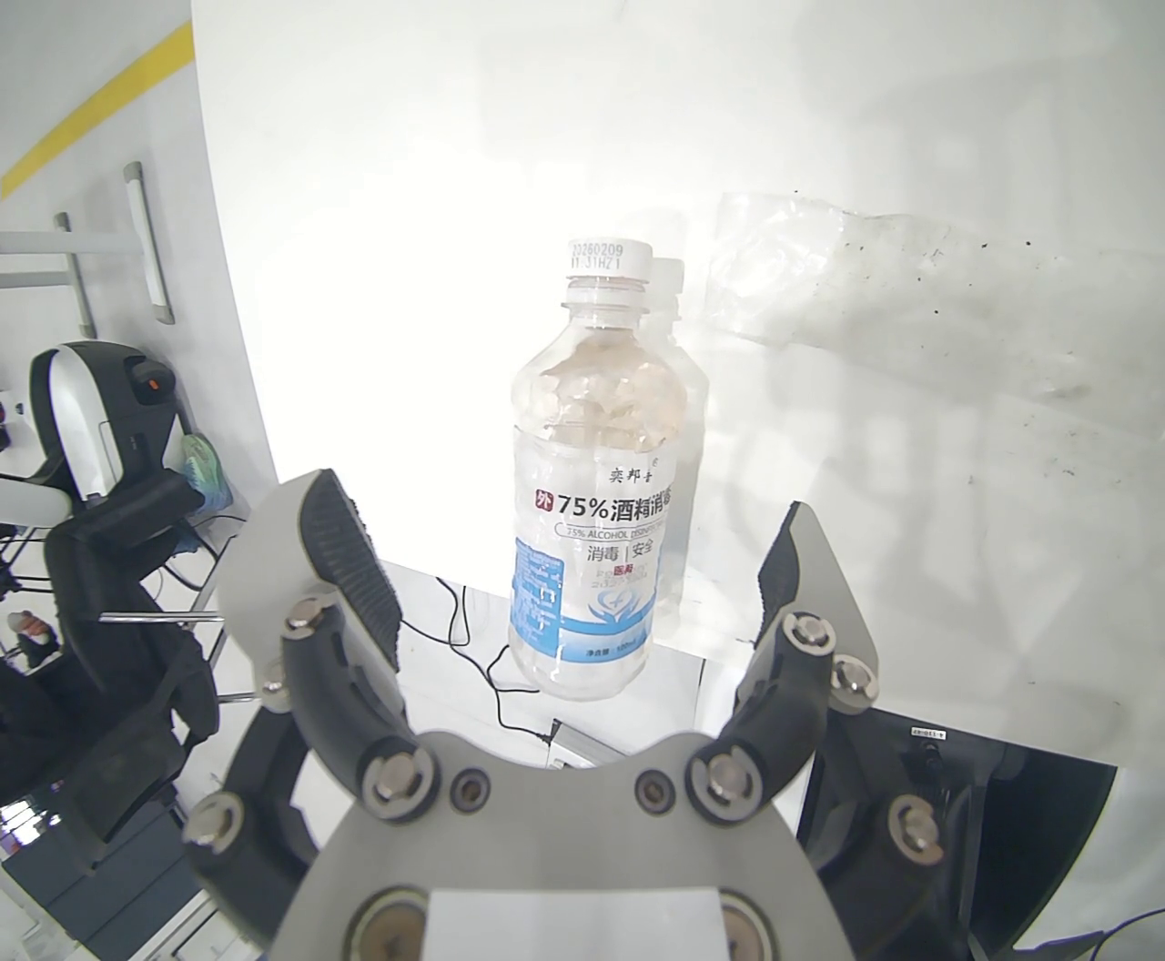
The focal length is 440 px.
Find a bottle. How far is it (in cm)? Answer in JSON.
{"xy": [596, 401], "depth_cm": 14.9}
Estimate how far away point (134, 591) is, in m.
1.155
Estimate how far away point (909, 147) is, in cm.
12.5
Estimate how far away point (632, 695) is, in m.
1.064
